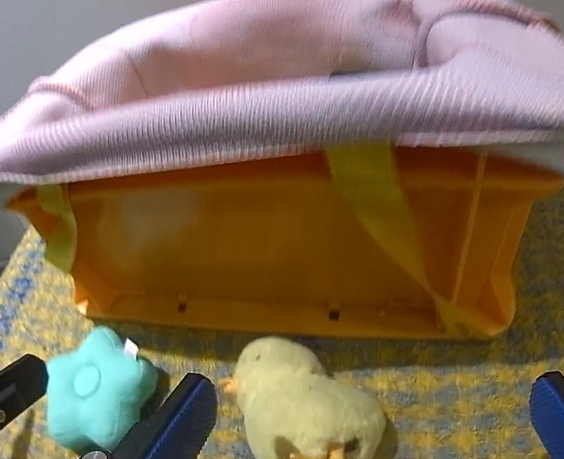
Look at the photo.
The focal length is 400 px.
<question>Please tell me whether the surface at (x=53, y=170) or the surface at (x=172, y=300) is farther from the camera.</question>
<answer>surface at (x=172, y=300)</answer>
<question>What's the camera's distance to the surface at (x=96, y=411) (inches)? No need to be exact. Number only.</question>
<answer>7</answer>
<question>How far is it from the surface at (x=152, y=121) over to the surface at (x=413, y=154) (inches)? No need to be exact. Number only.</question>
<answer>3</answer>
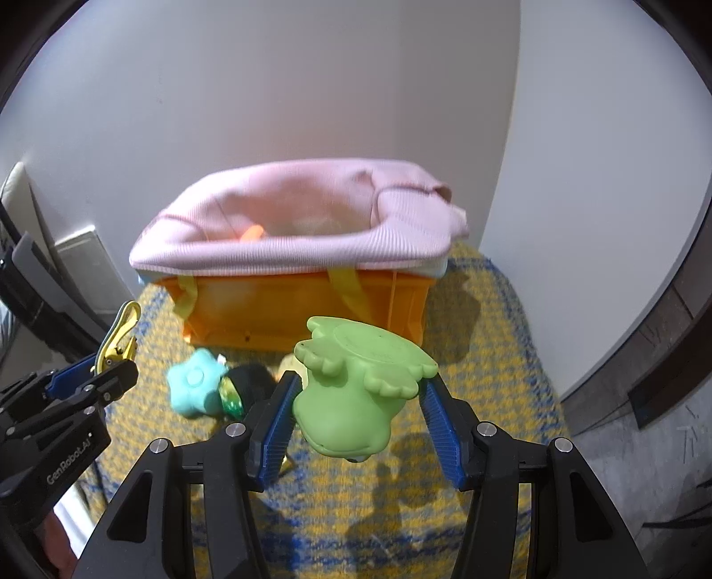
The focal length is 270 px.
<question>Please tell me whether the surface at (x=313, y=384) or the surface at (x=422, y=303) is farther from the camera.</question>
<answer>surface at (x=422, y=303)</answer>
<question>What's the camera's distance to the surface at (x=447, y=288) (inches)? No need to be exact. Number only.</question>
<answer>14</answer>
<question>How far is it from the surface at (x=313, y=384) over to the surface at (x=389, y=271) (inches)? No need to be exact. Number only.</question>
<answer>5</answer>
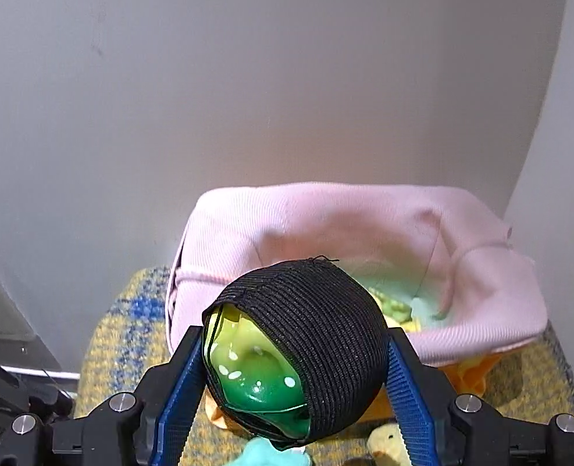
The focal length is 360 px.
<question>Please tell me whether the surface at (x=274, y=394) or the surface at (x=133, y=255) is farther from the camera.</question>
<answer>surface at (x=133, y=255)</answer>
<question>What's the camera's distance to the surface at (x=542, y=76) (inches)? No need to be exact. Number only.</question>
<answer>15</answer>
<question>How far is it from the surface at (x=17, y=94) over to the surface at (x=476, y=309) (inches)? No need to be exact. Number only.</question>
<answer>22</answer>
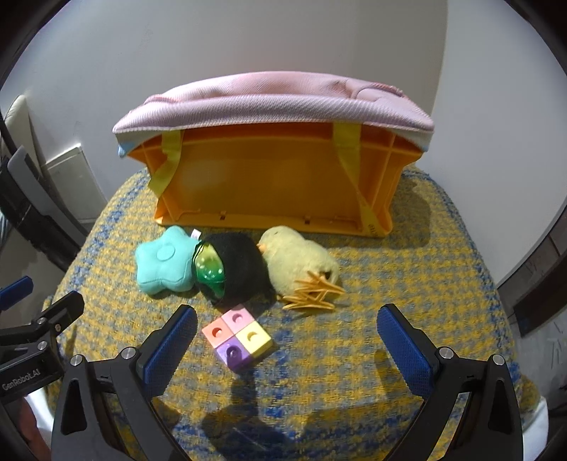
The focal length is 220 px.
<question>Please tell me whether the surface at (x=454, y=360) or the surface at (x=341, y=273) is farther from the camera.</question>
<answer>surface at (x=341, y=273)</answer>
<question>What's the camera's distance to the surface at (x=237, y=218) (inches)? No need to be exact. Number only.</question>
<answer>9</answer>
<question>How far is it from the surface at (x=412, y=96) over to the surface at (x=397, y=98) (inches)? No need to be exact. Number only.</question>
<answer>10</answer>
